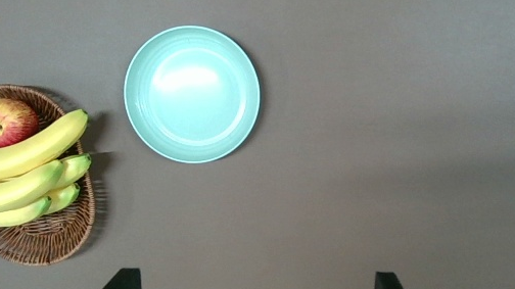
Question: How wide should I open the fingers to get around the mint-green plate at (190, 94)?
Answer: 198 mm

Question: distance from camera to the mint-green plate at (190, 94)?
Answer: 590 mm

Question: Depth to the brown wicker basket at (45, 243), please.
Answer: 621 mm

